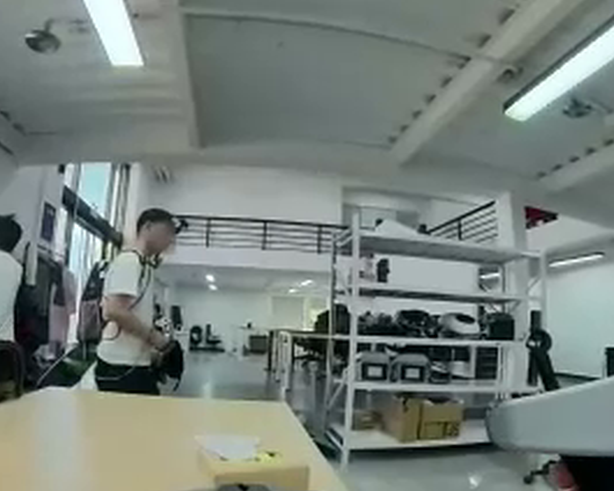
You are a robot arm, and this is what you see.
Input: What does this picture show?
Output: A person wearing a cap and a backpack stands in a large workshop-like room with a light wooden table in front and a white metal shelving unit holding boxes and equipment.
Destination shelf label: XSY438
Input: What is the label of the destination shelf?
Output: XSY438
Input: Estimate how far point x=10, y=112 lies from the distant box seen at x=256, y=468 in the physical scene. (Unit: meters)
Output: 3.52
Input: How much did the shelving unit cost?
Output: The photo can't show that.
